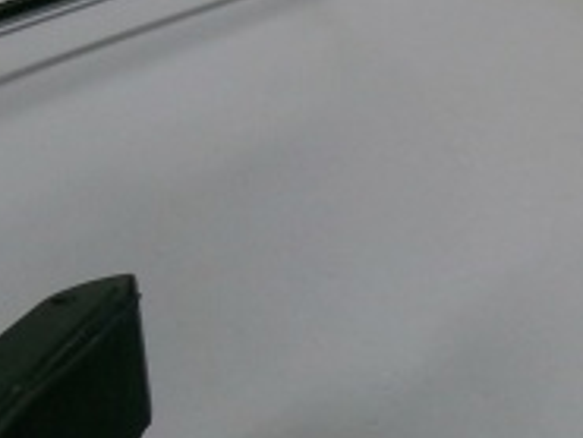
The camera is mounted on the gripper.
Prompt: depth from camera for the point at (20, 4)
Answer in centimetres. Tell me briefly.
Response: 22.2 centimeters or so.

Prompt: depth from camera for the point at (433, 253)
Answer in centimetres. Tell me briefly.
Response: 16.4 centimeters or so.

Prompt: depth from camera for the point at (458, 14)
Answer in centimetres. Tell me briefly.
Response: 22.4 centimeters or so.

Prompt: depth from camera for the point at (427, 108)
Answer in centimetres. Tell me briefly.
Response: 19.6 centimeters or so.

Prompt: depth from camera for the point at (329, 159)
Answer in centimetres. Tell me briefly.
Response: 18.3 centimeters or so.

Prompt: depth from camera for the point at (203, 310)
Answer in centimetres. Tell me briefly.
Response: 15.4 centimeters or so.

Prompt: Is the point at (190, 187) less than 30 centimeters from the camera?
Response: Yep

